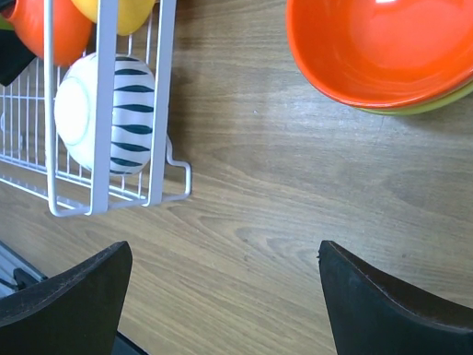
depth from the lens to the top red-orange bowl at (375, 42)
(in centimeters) around 19.0 centimeters
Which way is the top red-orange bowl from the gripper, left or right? right
